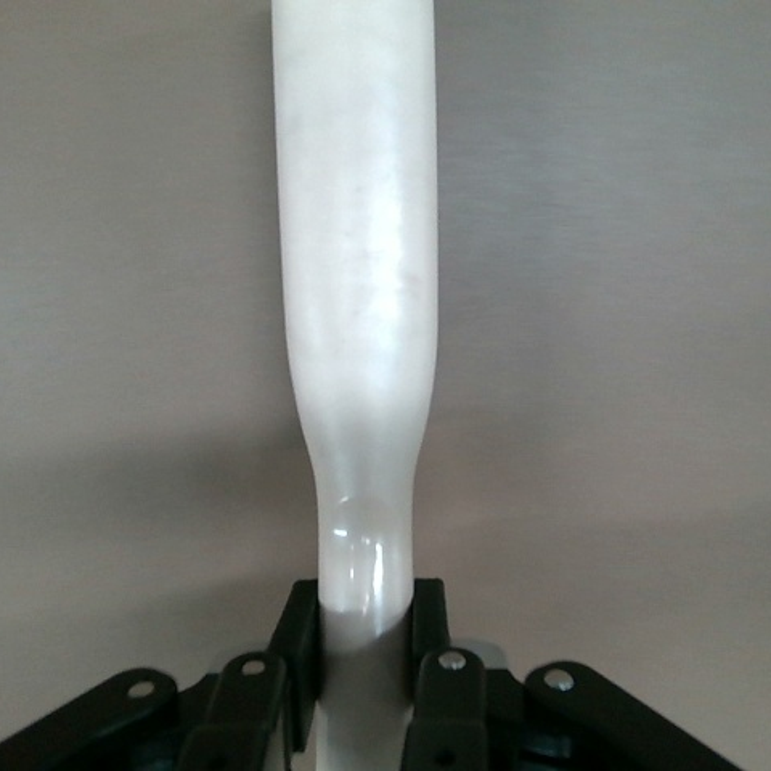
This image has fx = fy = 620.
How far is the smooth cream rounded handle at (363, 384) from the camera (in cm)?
15.0
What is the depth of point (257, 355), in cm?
19.2
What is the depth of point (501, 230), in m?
0.186
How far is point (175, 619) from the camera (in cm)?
20.2
